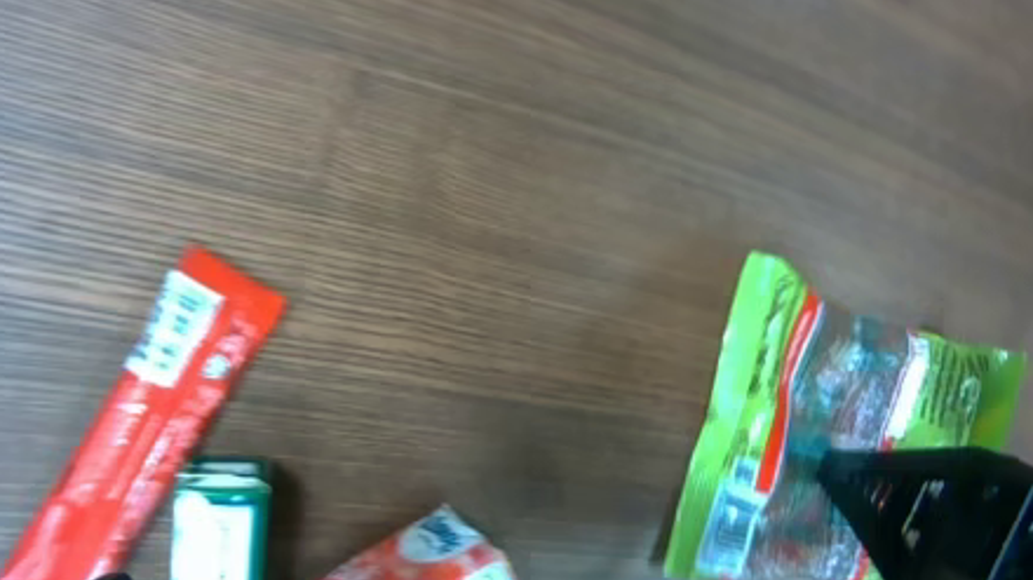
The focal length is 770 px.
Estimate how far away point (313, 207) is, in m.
0.26
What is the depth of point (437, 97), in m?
0.27
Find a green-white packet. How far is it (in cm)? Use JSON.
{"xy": [836, 379], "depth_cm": 35.9}
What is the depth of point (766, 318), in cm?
34.0
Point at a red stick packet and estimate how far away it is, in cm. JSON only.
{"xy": [214, 315], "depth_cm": 24.0}
